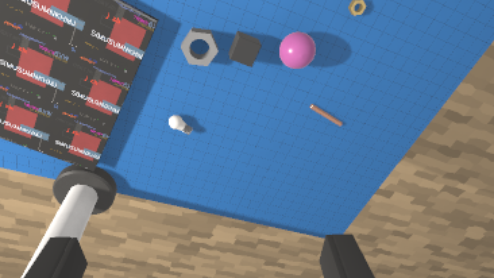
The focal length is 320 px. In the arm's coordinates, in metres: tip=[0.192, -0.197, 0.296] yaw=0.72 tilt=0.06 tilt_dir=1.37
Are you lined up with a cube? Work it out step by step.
Cube: pixel (244, 49)
Going straight down, the gripper lands at: (206, 42)
Gap right in the picture ≈ 0.045 m
Gap up in the picture ≈ -0.001 m
Picture right, in the arm's axes = (cos(yaw), sin(yaw)) = (cos(0.72), sin(0.72)) = (0.752, 0.659)
Picture up, in the arm's axes = (-sin(yaw), cos(yaw)) = (-0.659, 0.752)
Move = gap right × picture right + gap up × picture up = 0.045 × (0.752, 0.659) + (-0.001) × (-0.659, 0.752) = (0.034, 0.029) m
New position = tip + move = (0.192, -0.197) + (0.034, 0.029) = (0.226, -0.168) m
Length of the move = √(0.034² + 0.029²) = 0.045 m
Lined up (within 0.02 m)? 0.045 ≥ 0.02, so no
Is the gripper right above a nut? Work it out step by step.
Nut: pixel (193, 54)
Going straight down, the gripper lands at: (206, 42)
Gap right in the picture ≈ -0.017 m
Gap up in the picture ≈ -0.012 m
Picture right, in the arm's axes = (cos(yaw), sin(yaw)) = (cos(0.72), sin(0.72)) = (0.752, 0.659)
Picture up, in the arm's axes = (-sin(yaw), cos(yaw)) = (-0.659, 0.752)
Move = gap right × picture right + gap up × picture up = -0.017 × (0.752, 0.659) + (-0.012) × (-0.659, 0.752) = (-0.005, -0.020) m
New position = tip + move = (0.192, -0.197) + (-0.005, -0.020) = (0.187, -0.217) m
Length of the move = √((-0.005)² + (-0.020)²) = 0.021 m
Lined up (within 0.02 m)? 0.021 ≥ 0.02, so no
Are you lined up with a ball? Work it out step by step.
Ball: pixel (297, 50)
Going straight down, the gripper lands at: (206, 42)
Gap right in the picture ≈ 0.103 m
Gap up in the picture ≈ 0.000 m
Picture right, in the arm's axes = (cos(yaw), sin(yaw)) = (cos(0.72), sin(0.72)) = (0.752, 0.659)
Picture up, in the arm's axes = (-sin(yaw), cos(yaw)) = (-0.659, 0.752)
Move = gap right × picture right + gap up × picture up = 0.103 × (0.752, 0.659) + 0.000 × (-0.659, 0.752) = (0.077, 0.068) m
New position = tip + move = (0.192, -0.197) + (0.077, 0.068) = (0.269, -0.129) m
Length of the move = √(0.077² + 0.068²) = 0.103 m
Lined up (within 0.02 m)? 0.103 ≥ 0.02, so no
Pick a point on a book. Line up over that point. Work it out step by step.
Book: pixel (56, 58)
Going straight down, the gripper lands at: (206, 42)
Gap right in the picture ≈ -0.176 m
Gap up in the picture ≈ -0.010 m
Picture right, in the arm's axes = (cos(yaw), sin(yaw)) = (cos(0.72), sin(0.72)) = (0.752, 0.659)
Picture up, in the arm's axes = (-sin(yaw), cos(yaw)) = (-0.659, 0.752)
Move = gap right × picture right + gap up × picture up = -0.176 × (0.752, 0.659) + (-0.010) × (-0.659, 0.752) = (-0.126, -0.124) m
New position = tip + move = (0.192, -0.197) + (-0.126, -0.124) = (0.066, -0.321) m
Length of the move = √((-0.126)² + (-0.124)²) = 0.177 m
Lined up already (within 0.02 m)? 0.177 ≥ 0.02, so no
